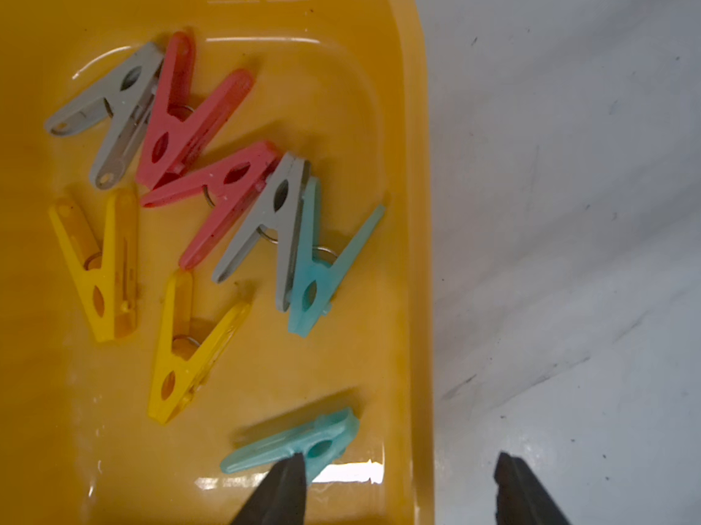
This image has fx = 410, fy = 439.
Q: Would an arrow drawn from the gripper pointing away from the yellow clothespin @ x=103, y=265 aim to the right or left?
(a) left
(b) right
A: b
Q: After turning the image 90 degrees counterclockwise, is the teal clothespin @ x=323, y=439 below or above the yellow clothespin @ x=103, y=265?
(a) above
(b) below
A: a
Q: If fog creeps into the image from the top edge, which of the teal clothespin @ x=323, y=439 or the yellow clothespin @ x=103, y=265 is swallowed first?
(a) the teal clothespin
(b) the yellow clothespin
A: b
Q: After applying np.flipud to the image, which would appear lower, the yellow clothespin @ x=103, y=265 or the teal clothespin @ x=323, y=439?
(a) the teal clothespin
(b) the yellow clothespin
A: b
